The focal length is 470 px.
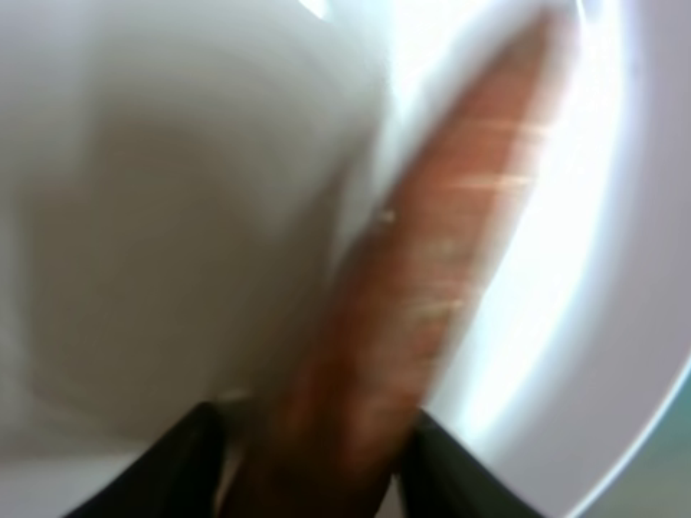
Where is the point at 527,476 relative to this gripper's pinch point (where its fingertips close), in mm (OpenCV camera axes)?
(45, 10, 3)

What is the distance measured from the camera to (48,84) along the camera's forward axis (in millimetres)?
70

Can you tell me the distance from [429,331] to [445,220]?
19 mm

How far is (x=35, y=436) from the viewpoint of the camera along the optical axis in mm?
89

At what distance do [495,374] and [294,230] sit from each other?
0.168 ft

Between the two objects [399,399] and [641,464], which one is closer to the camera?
[399,399]

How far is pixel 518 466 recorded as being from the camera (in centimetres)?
9.8

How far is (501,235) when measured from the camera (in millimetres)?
87

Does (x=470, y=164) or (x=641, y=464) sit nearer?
(x=470, y=164)

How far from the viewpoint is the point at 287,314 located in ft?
0.29

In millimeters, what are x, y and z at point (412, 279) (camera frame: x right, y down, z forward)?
(11, 4, 80)

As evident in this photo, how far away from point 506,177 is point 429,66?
0.02 meters

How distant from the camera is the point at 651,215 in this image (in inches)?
3.31

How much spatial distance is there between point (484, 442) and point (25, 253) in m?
0.10

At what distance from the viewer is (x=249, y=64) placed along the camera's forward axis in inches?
2.94

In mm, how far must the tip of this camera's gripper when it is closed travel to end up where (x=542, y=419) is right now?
47

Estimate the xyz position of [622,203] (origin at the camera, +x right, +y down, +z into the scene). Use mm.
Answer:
(48, -10, 85)

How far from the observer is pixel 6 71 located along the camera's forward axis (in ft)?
0.23

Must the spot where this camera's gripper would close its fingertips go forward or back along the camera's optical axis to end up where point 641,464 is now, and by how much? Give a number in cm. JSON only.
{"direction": "forward", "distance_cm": 2.9}

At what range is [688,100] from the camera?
7.6 cm

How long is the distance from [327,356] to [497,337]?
0.04 m

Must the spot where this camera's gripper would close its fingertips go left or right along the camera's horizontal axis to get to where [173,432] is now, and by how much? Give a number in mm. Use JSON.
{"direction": "left", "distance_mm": 20}

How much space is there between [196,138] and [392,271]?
40 millimetres

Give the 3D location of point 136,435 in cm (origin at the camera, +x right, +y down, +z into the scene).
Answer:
(-4.3, 3.6, 9.3)

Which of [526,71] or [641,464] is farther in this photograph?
[641,464]
